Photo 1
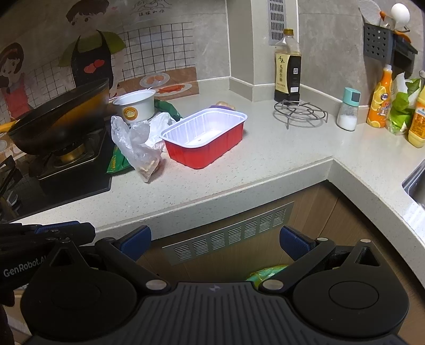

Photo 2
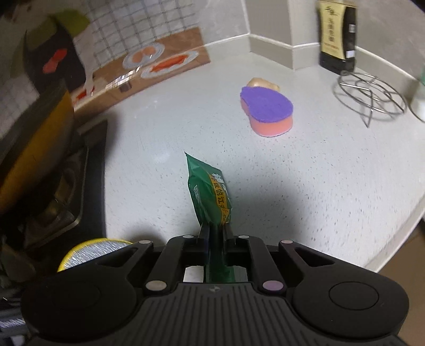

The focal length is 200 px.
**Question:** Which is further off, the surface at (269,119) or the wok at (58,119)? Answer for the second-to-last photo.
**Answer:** The surface at (269,119).

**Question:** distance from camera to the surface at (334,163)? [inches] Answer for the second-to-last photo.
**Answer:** 13.7 in.

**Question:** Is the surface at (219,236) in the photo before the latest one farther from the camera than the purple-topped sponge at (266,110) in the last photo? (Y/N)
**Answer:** Y.

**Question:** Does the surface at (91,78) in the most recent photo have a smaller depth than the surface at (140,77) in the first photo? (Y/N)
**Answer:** Y.

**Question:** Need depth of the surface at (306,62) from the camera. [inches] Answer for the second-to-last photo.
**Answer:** 22.4 in.

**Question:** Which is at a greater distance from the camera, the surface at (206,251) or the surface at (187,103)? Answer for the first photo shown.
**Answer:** The surface at (187,103).

